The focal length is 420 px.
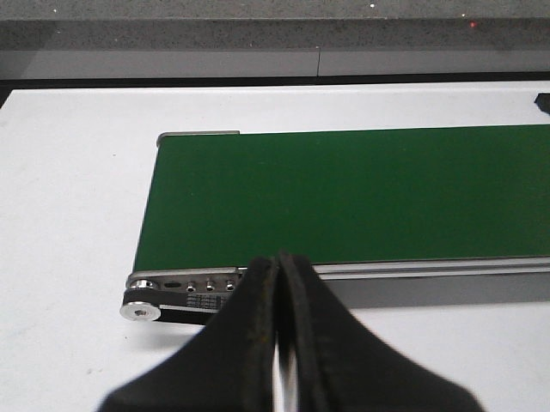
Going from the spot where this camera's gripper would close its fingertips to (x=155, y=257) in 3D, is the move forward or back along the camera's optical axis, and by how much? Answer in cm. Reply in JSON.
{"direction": "forward", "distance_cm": 20.0}

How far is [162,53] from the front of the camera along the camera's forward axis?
1.784ft

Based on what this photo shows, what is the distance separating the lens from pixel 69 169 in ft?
1.55

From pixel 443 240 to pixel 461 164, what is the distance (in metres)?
0.09

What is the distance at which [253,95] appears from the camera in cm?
56.8

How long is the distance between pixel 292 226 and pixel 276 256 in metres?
0.03

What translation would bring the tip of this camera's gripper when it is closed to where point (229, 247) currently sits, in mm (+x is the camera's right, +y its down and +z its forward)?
(-35, 12, 207)

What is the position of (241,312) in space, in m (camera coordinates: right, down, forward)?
(-0.006, 0.024, 0.081)

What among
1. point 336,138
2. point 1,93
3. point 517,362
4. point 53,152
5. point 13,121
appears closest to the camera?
point 517,362

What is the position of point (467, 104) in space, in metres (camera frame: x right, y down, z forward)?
(0.250, -0.110, 0.557)

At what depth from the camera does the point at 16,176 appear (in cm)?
46.4

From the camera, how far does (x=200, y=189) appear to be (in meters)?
0.36

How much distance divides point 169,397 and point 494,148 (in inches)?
16.31

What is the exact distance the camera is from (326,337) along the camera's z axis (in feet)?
0.24

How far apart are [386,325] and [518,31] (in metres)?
0.42

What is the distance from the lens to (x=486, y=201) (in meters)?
0.35

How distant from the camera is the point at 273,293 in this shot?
9.1cm

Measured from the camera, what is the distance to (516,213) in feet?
1.14

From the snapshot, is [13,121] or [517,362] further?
[13,121]

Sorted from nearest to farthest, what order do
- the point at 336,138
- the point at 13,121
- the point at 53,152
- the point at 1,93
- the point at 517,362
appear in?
the point at 517,362 < the point at 336,138 < the point at 53,152 < the point at 13,121 < the point at 1,93

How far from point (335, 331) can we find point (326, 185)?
0.30m

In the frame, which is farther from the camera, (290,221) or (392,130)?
(392,130)

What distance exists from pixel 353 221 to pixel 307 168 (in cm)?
7.0

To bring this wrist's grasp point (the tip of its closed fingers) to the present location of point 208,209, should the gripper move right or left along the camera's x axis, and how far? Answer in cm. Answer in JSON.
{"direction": "left", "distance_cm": 5.5}

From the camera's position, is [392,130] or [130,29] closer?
[392,130]

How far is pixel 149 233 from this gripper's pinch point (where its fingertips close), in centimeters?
23.6

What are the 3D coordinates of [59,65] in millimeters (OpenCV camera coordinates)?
(-280, -160, 555)
